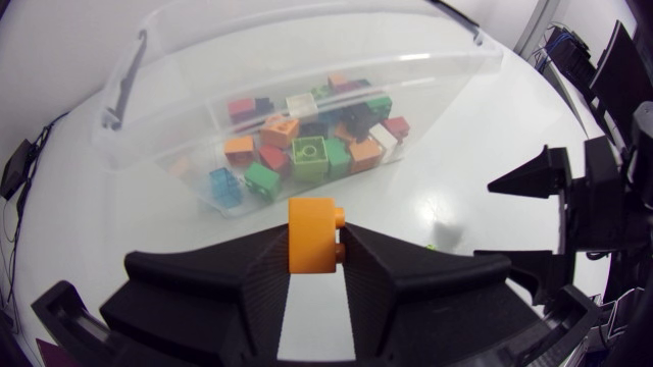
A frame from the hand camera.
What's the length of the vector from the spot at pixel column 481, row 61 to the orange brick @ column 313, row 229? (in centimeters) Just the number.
14.7
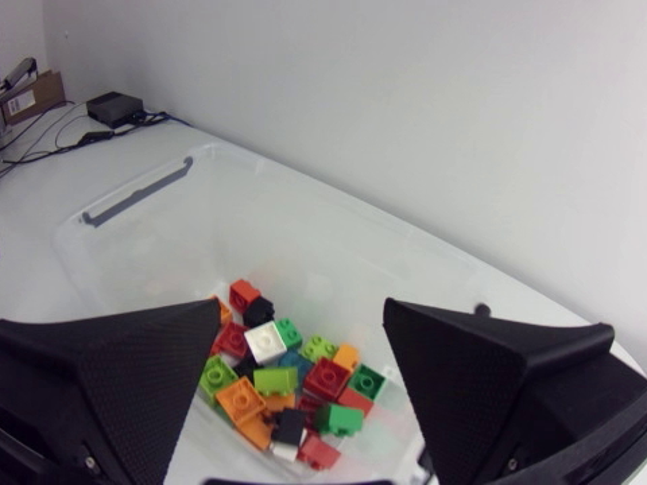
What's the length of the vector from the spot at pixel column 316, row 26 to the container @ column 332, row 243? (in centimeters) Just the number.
39.1
